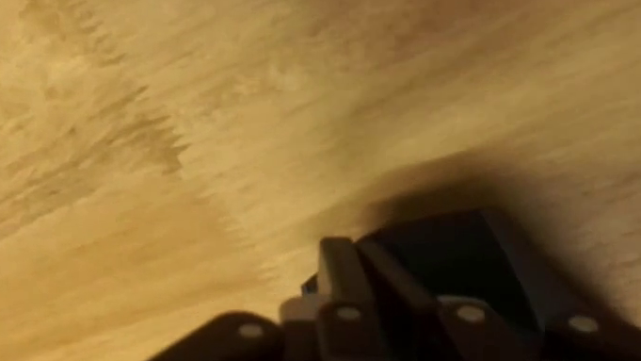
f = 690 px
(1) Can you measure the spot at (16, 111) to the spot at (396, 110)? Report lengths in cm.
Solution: 10.4 cm.
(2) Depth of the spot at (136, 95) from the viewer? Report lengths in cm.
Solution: 17.7 cm.
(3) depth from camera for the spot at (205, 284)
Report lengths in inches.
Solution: 8.3 in.
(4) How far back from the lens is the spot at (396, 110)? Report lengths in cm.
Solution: 17.0 cm.
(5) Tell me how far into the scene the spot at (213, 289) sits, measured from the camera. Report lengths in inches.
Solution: 8.3 in.
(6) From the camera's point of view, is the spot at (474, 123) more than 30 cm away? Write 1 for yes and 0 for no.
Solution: 0
